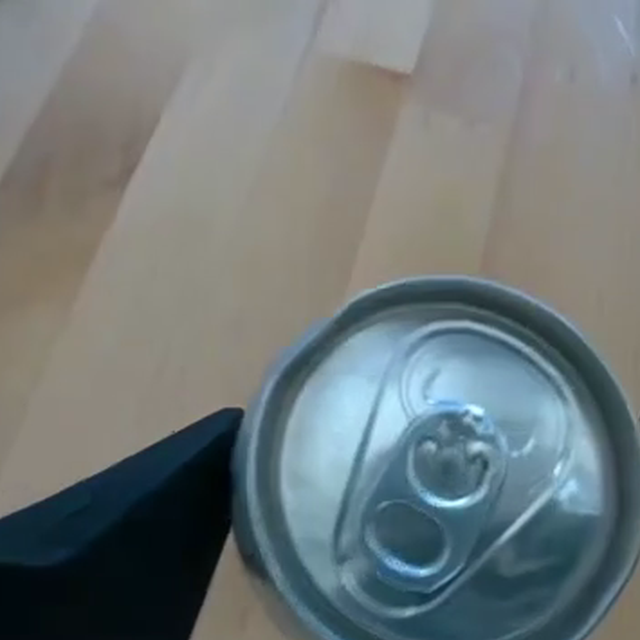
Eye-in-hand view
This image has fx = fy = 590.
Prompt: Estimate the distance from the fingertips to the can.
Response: 2.7 cm in a straight line.

